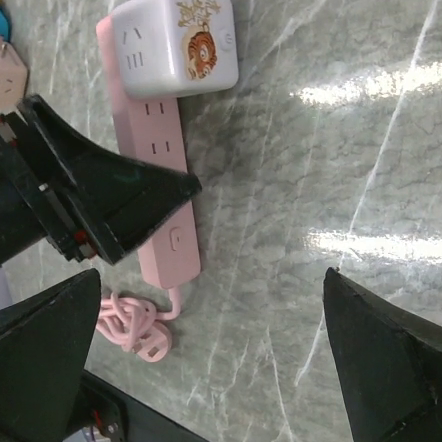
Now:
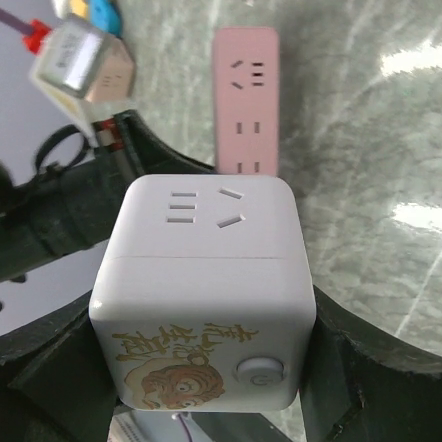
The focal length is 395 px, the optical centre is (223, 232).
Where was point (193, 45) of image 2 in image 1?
[92, 37]
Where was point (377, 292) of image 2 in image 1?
[303, 258]
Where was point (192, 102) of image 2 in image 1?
[94, 98]
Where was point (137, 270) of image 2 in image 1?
moved
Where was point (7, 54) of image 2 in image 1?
out of view
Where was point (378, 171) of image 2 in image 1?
[291, 130]
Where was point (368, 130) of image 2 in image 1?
[277, 91]
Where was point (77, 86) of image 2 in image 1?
moved
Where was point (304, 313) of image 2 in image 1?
moved
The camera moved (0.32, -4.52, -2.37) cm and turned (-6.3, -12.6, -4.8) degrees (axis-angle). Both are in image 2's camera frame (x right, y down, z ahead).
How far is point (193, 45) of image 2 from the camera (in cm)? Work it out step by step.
Same point in image 1: (92, 37)
Lens distortion: small
Without the rotation = (92, 37) rotated by (6.3, 12.6, 4.8) degrees = (197, -17)
Parallax in y = -17 - 45 = -62 px
Pixels from centre = -17 - 232 = -249 px
Depth = (focal length * move down - pixels from centre * move ahead) / parallax = (395 * (-4.52) - (-249) * (-2.37)) / (-62) = (-1785.4 - 590.13) / (-62) = -2375.53 / (-62) = 38.3 cm
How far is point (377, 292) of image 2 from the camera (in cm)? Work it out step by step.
Same point in image 1: (303, 258)
Lens distortion: small
Without the rotation = (303, 258) rotated by (6.3, 12.6, 4.8) degrees = (398, 226)
Parallax in y = 226 - 292 = -66 px
Pixels from centre = 226 - 232 = -6 px
Depth = (focal length * move down - pixels from centre * move ahead) / parallax = (395 * (-4.52) - (-6) * (-2.37)) / (-66) = (-1785.4 - 14.22) / (-66) = -1799.62 / (-66) = 27.3 cm
